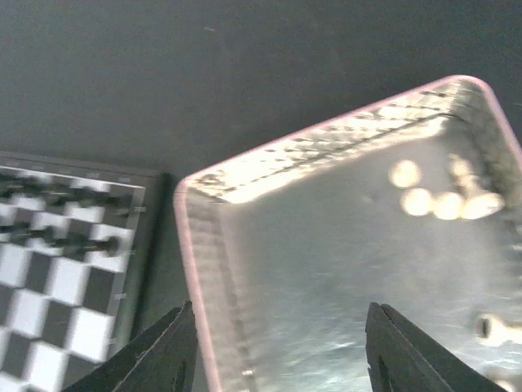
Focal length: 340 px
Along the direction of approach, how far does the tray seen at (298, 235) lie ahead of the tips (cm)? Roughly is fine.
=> 12 centimetres
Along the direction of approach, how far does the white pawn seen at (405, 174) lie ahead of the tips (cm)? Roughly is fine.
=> 12 centimetres
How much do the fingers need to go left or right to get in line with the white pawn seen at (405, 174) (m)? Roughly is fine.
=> 0.08 metres right
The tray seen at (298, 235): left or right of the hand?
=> Right
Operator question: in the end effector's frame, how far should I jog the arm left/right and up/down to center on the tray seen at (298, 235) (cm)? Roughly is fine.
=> 1 centimetre right, 4 centimetres down
